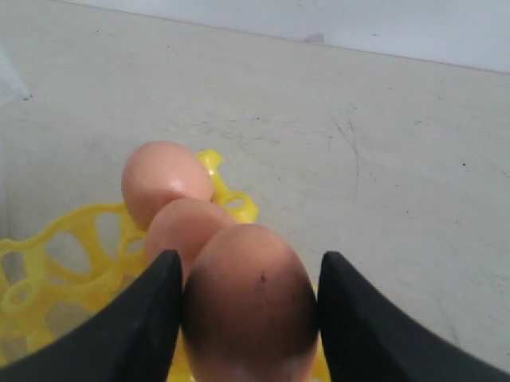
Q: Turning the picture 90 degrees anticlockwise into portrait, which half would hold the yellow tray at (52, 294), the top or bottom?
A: Bottom.
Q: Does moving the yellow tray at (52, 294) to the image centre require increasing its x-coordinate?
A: Yes.
